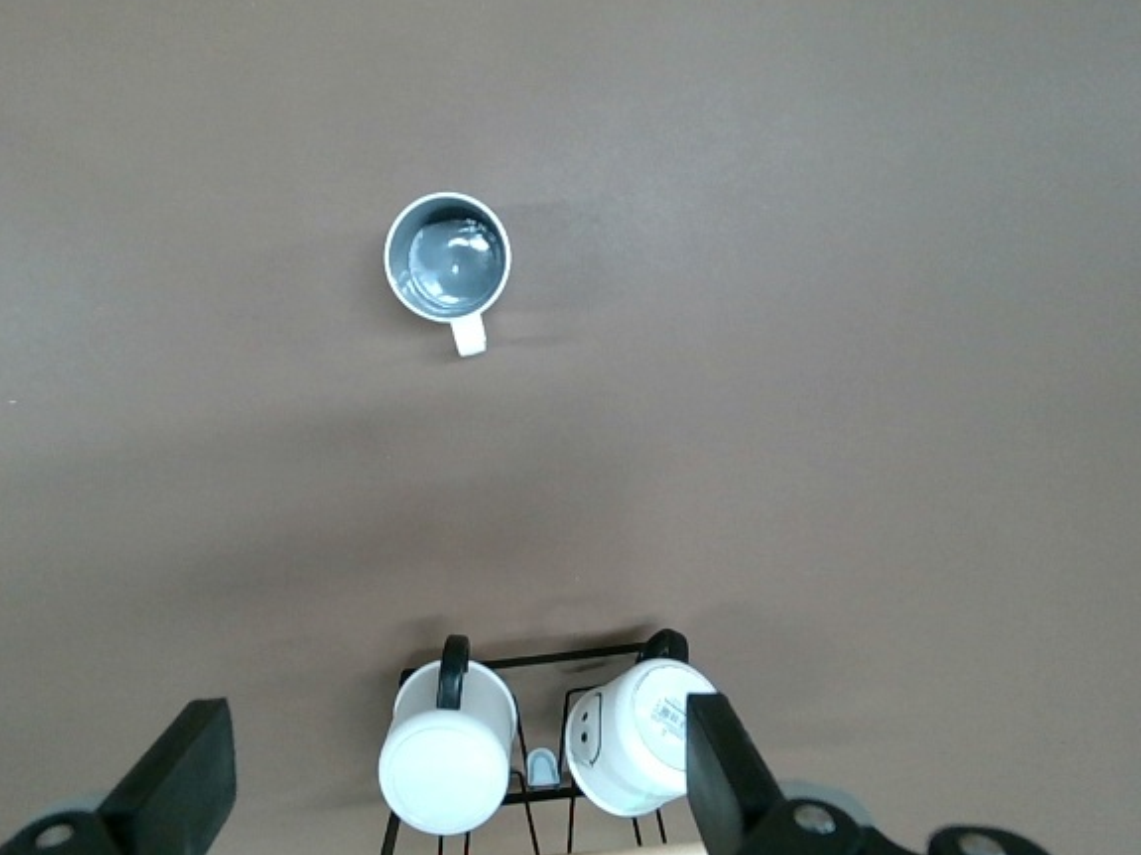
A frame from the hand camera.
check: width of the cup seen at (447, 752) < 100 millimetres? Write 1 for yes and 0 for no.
1

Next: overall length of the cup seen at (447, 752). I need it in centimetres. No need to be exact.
about 12 centimetres

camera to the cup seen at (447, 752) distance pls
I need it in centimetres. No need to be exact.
about 48 centimetres

